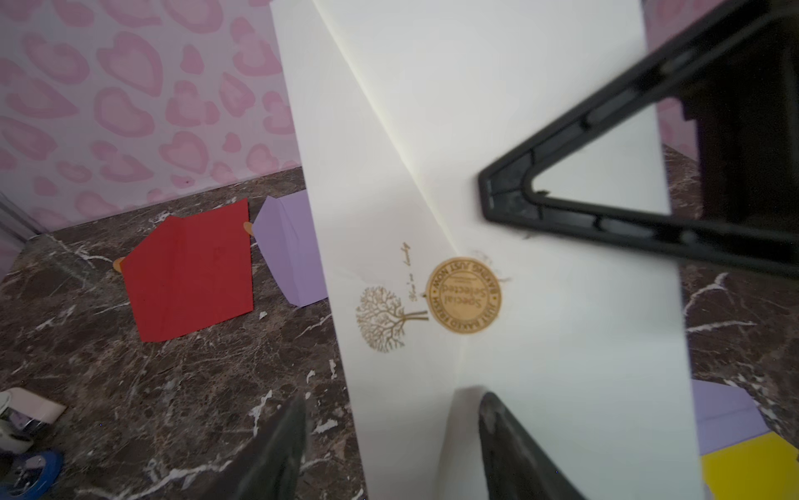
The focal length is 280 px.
Operator: Should I advise someone starting from the red envelope at (187, 271) to search to the right in the image for the round gold seal at (464, 294)?
Robot: Yes.
Operator: Rotate the picture so its left edge becomes the top. Is the red envelope at (187, 271) now above or below the round gold seal at (464, 294)?
Robot: Above.
Operator: When painting this scene from back to front, would the round gold seal at (464, 294) be painted after the red envelope at (187, 271)?
Robot: Yes.
Operator: If the only one of the round gold seal at (464, 294) and the red envelope at (187, 271) left unmoved is the one nearest the lens, is the red envelope at (187, 271) left unmoved?
Robot: No.
